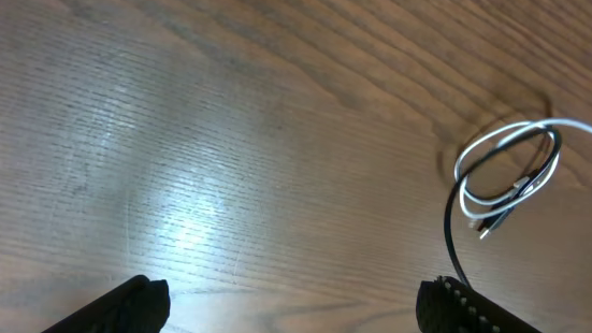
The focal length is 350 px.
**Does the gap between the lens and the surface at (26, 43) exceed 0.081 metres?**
Yes.

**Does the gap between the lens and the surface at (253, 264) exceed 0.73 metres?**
No.

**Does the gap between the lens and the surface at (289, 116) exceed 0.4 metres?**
No.

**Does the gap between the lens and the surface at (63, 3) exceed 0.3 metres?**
No.

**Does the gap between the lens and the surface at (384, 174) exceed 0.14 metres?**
Yes.

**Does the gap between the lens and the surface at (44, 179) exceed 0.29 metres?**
No.

